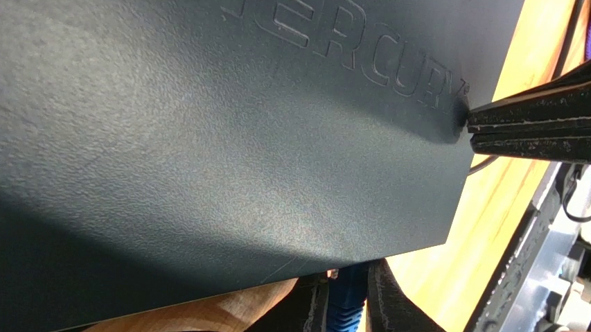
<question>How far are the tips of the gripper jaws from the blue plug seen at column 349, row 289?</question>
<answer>17 mm</answer>
